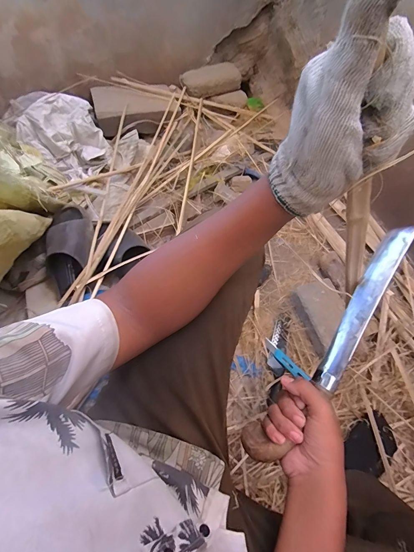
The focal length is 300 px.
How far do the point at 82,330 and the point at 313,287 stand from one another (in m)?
0.660

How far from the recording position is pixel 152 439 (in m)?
0.359

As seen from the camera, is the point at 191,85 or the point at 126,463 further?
the point at 191,85

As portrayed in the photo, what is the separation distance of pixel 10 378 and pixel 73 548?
0.122 m

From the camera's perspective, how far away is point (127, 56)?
38.69 inches

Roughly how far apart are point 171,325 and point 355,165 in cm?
22.9

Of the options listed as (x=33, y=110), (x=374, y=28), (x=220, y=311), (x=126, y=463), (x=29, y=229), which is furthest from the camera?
(x=33, y=110)

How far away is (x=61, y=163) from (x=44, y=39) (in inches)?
13.41

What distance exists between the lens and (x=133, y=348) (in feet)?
1.092

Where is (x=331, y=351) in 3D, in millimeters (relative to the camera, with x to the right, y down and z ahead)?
(169, 103, 411)

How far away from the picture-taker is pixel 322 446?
0.331m

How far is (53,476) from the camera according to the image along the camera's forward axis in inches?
8.28

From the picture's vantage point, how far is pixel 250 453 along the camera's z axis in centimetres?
37.5

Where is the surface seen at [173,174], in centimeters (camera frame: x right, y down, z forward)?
(-10.5, -32.0, 96.0)

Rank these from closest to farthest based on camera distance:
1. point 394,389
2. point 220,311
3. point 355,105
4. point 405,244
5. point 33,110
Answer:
1. point 355,105
2. point 220,311
3. point 405,244
4. point 394,389
5. point 33,110

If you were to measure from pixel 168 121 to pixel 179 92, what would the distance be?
150 mm

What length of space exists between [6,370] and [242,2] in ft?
4.008

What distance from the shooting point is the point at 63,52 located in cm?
91.8

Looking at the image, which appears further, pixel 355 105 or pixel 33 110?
pixel 33 110

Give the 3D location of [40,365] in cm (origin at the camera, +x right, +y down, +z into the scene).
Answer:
(-13.6, 7.3, 24.8)

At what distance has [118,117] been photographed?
3.199 ft

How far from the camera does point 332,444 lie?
32.7 centimetres

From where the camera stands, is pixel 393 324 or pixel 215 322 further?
pixel 393 324
